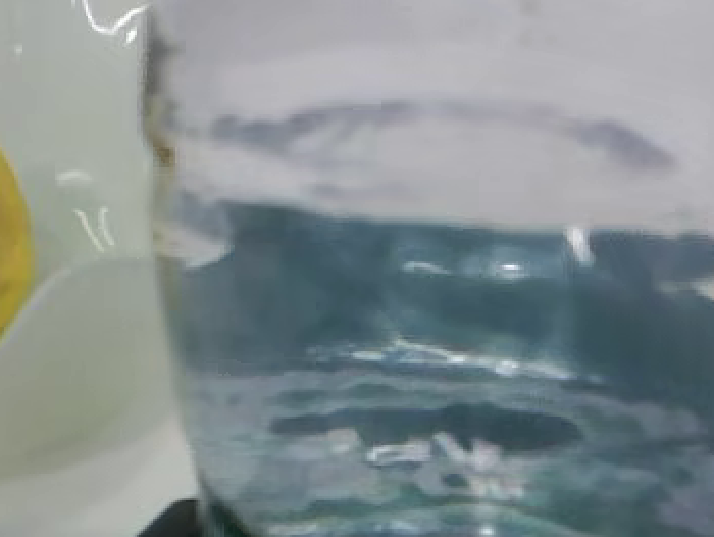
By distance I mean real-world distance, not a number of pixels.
est. distance pixel (x=82, y=413) to pixel (x=68, y=168): 10 cm
est. distance pixel (x=98, y=201) to pixel (x=145, y=409): 8 cm
est. distance pixel (x=131, y=78) to pixel (x=11, y=41): 4 cm
depth of pixel (x=131, y=78): 29 cm
which farther pixel (x=82, y=413) vs pixel (x=180, y=56): pixel (x=180, y=56)
viewer distance to pixel (x=98, y=201): 27 cm
